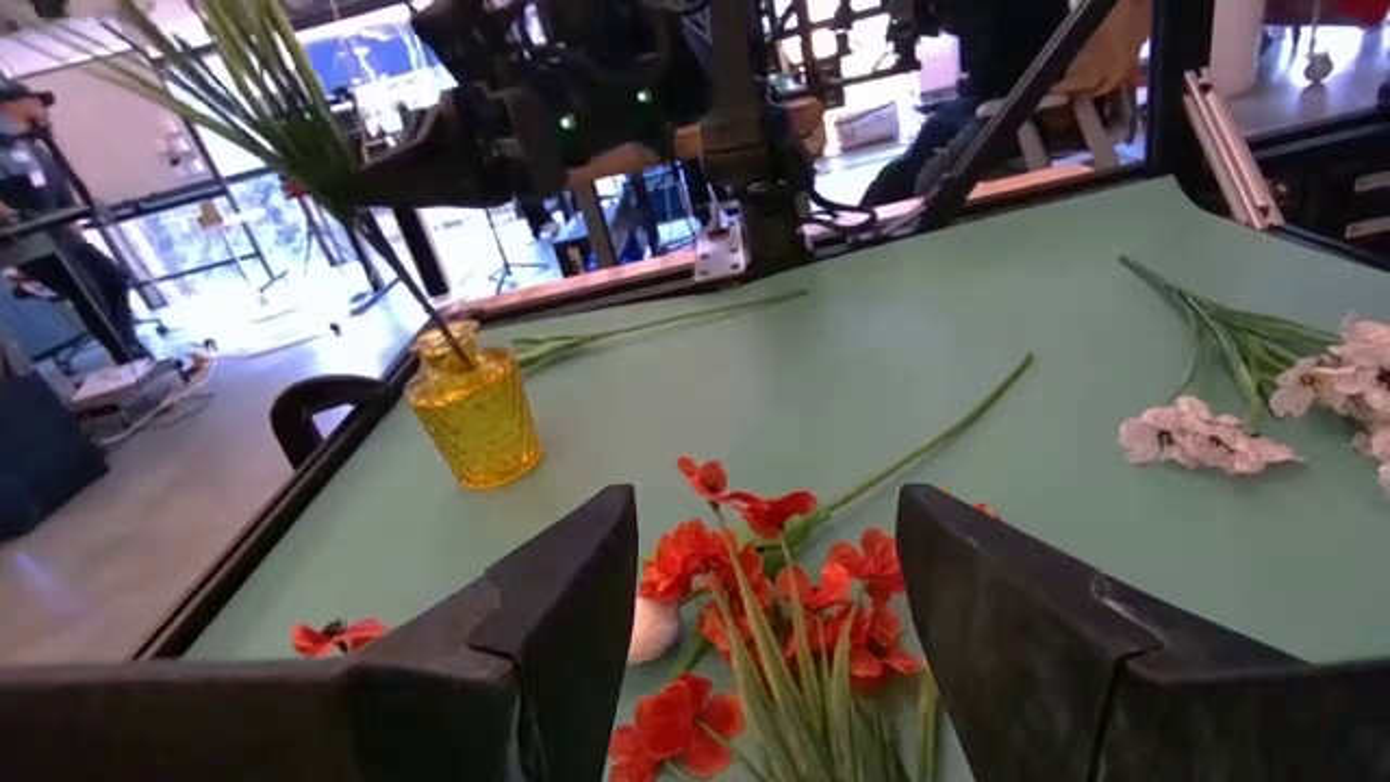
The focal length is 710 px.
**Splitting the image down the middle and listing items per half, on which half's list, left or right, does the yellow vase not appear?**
right

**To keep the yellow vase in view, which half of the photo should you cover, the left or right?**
right

